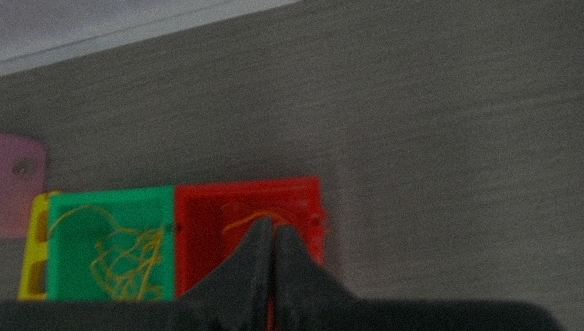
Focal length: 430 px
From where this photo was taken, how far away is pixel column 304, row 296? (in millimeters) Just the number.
81
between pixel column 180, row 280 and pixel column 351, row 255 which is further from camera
pixel column 351, row 255
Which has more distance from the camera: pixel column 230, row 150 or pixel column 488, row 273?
pixel column 230, row 150
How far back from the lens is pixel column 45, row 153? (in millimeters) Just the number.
467
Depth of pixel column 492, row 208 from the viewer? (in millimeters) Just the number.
374
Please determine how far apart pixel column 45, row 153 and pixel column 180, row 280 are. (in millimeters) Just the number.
251
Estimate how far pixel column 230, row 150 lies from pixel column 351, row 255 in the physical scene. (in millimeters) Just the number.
158
